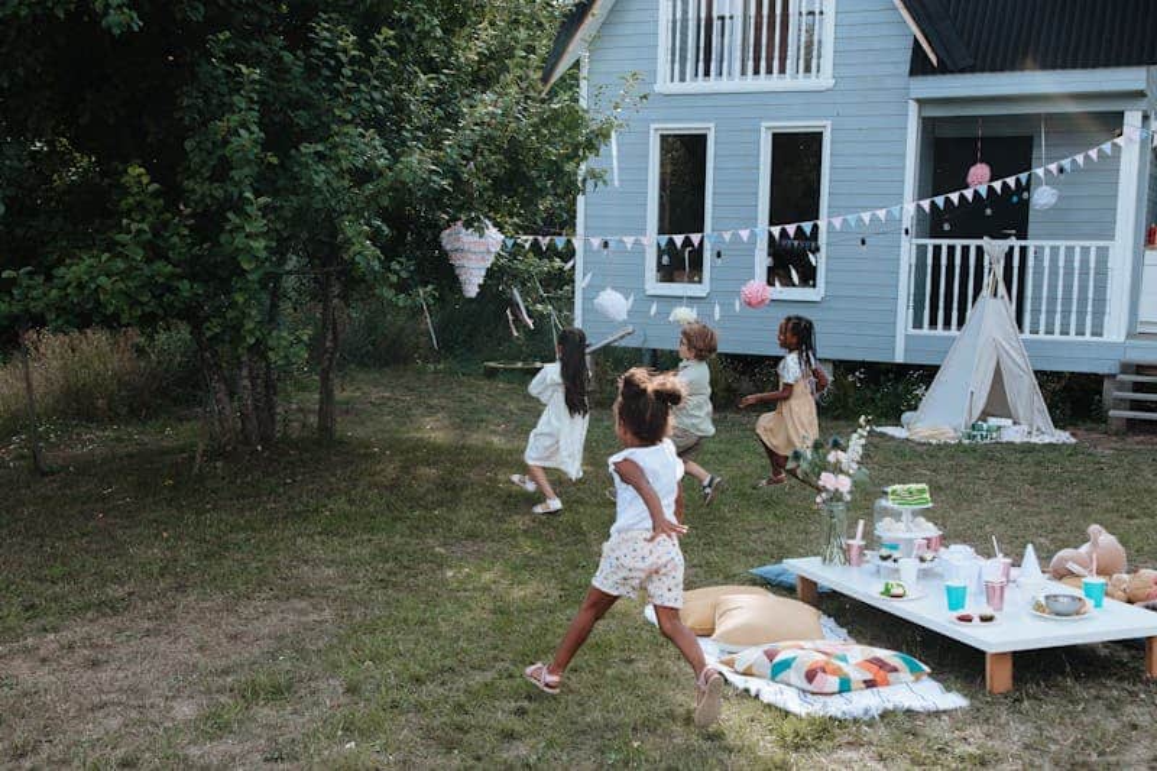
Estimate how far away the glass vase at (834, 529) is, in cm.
576.6
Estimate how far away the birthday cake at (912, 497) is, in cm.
579.7
